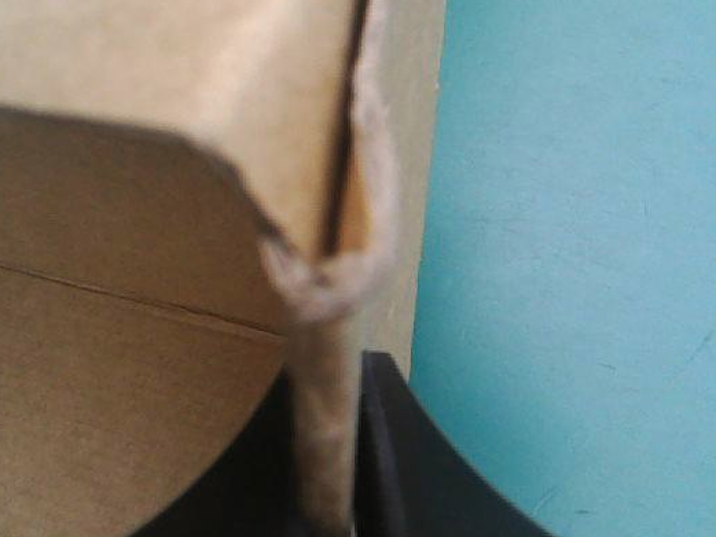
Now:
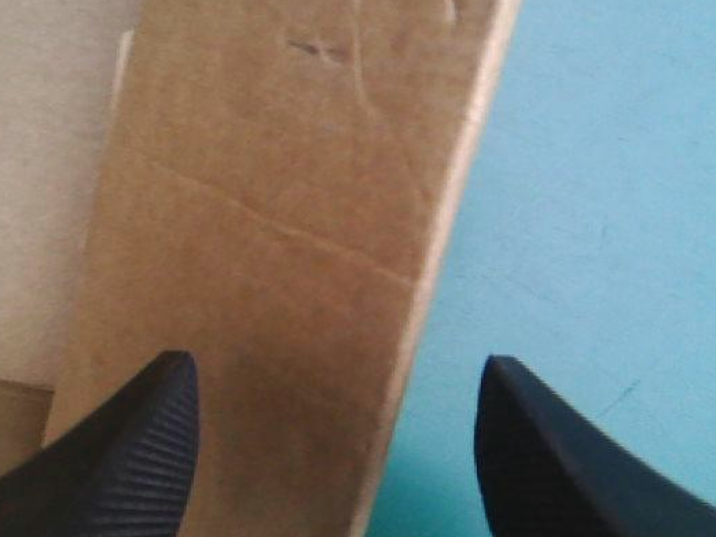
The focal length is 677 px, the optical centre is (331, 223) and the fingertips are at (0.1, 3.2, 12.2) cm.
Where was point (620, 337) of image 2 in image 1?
[685, 293]
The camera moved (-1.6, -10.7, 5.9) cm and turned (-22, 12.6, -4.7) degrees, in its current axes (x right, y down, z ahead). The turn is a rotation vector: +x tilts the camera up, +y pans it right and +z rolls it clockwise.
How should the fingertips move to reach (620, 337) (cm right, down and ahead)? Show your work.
In image 1: (685, 293)
Lens distortion: small
Corrected for the turn = (685, 293) rotated by (22, -12.6, 4.7) degrees = (522, 54)
Shift in y = 54 − 337 = -283 px
Pixels from centre = 54 − 223 = -169 px
Depth = (focal length × move down − pixels from centre × move ahead) ÷ shift = (677 × (-10.7) − (-169) × 5.9) ÷ (-283) = (-7243.9 − (-997.1)) ÷ (-283) = -6246.8 ÷ (-283) = 22.1 cm
Right of the camera = (x − centre x) × depth ÷ focal length = (620 − 331) × 22.1 ÷ 677 = 9.4 cm
Down from the camera = (y − centre y) × depth ÷ focal length = (337 − 223) × 22.1 ÷ 677 = 3.7 cm
Offset = (right, down, depth) − fingertips = (9.4, 3.7, 22.1) − (0.1, 3.2, 12.2) = (9.3, 0.5, 9.9) cm
Would closing now pinch that exact spot? no
